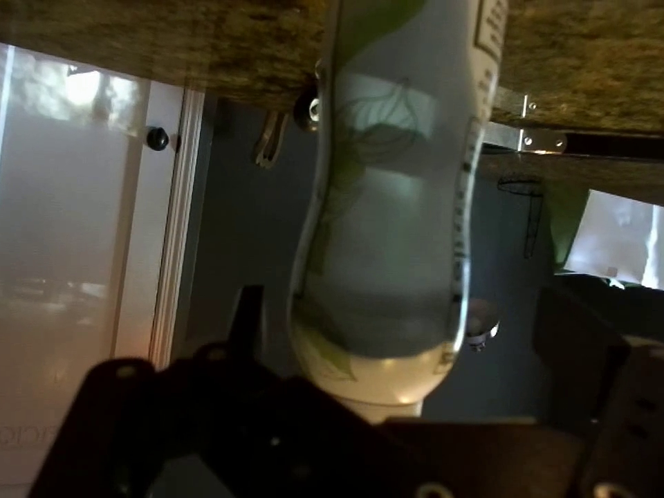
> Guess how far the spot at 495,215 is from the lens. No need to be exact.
226 cm
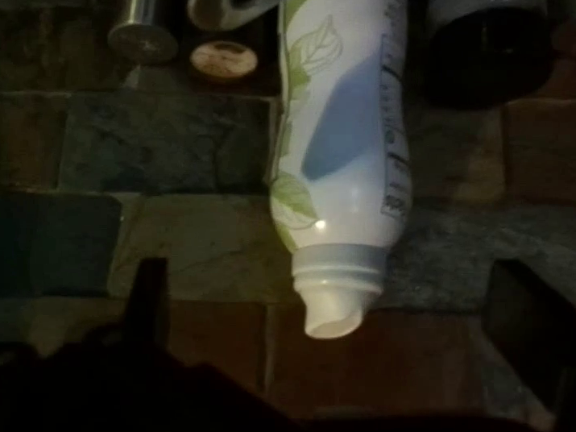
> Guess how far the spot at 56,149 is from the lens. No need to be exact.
26 cm
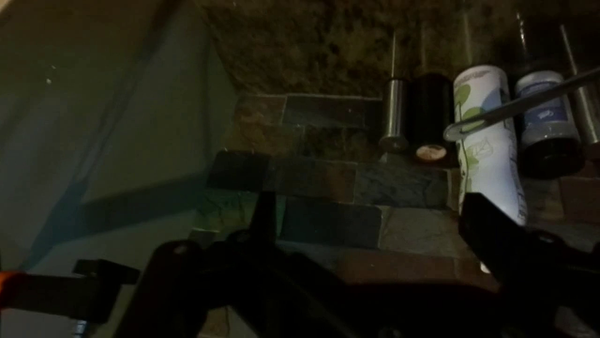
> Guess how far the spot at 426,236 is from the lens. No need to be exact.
33 cm
